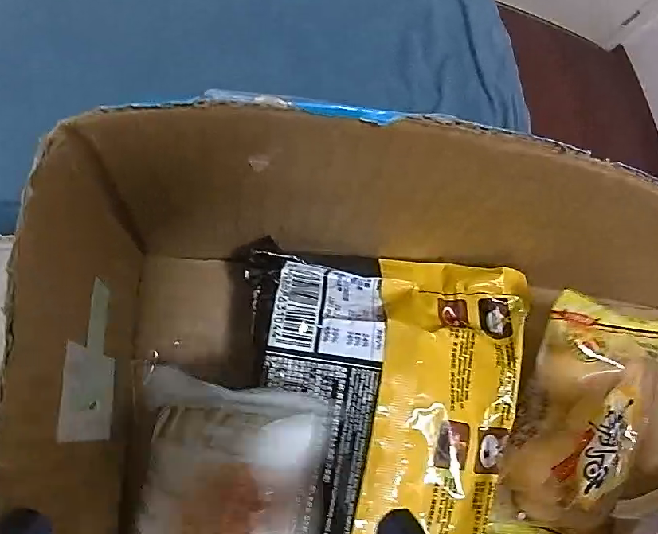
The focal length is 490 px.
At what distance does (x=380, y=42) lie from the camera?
0.668 m

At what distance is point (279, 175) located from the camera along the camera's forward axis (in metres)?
0.138

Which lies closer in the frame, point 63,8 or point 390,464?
point 390,464

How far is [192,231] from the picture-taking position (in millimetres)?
173

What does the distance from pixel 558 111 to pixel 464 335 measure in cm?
148.1

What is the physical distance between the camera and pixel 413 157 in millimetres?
128

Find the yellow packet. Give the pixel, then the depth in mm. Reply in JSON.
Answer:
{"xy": [439, 429], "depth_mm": 165}

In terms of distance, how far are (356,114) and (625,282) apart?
0.521 feet

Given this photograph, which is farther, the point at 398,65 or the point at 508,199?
the point at 398,65

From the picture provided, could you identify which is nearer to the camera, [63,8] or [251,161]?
[251,161]

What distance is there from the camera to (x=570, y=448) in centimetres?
17.0

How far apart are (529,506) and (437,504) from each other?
0.160 feet

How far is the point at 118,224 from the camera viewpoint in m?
0.160

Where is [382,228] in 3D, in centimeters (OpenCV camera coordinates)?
(1.9, -1.4, 17.1)

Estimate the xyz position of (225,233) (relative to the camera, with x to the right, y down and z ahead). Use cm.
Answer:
(-3.7, -1.2, 17.5)

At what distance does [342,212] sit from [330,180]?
2.1cm

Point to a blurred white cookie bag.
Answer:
(224, 485)

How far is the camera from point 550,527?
0.576 feet

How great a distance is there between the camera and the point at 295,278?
18.1 cm
